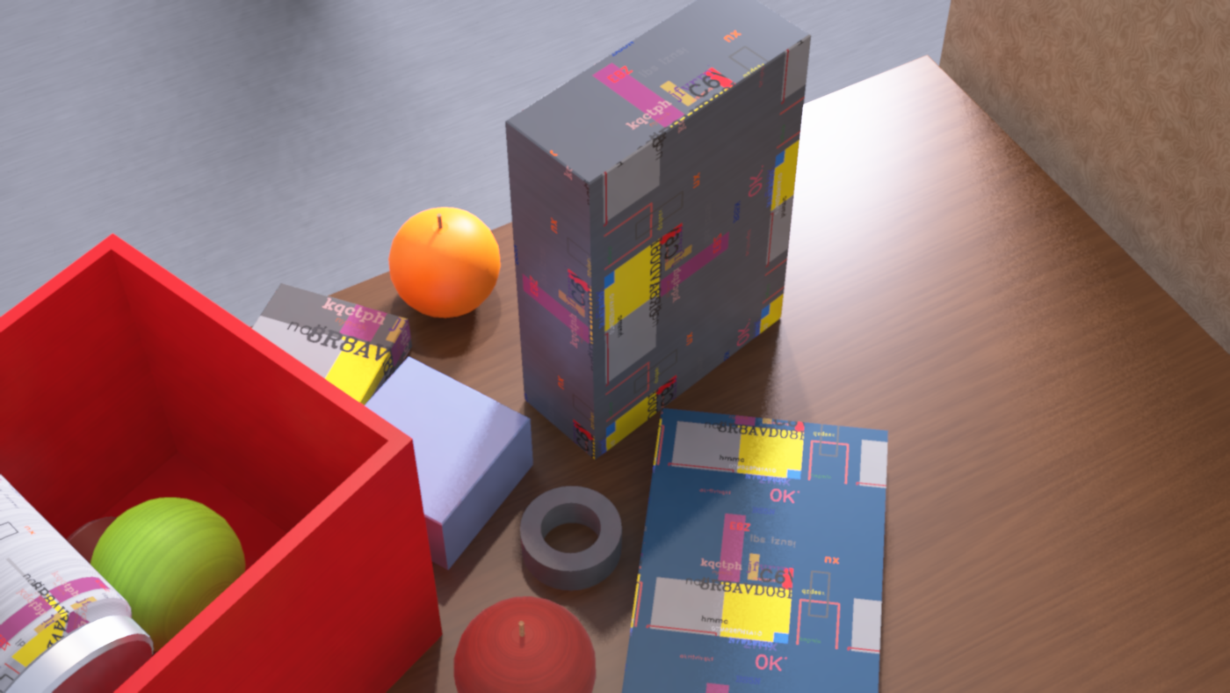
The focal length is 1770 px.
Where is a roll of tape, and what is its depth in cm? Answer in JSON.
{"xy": [577, 564], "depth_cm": 92.3}
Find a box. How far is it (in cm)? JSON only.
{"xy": [654, 214], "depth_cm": 87.9}
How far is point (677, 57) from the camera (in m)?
0.875
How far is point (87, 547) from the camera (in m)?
0.887
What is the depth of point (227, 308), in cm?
206.3
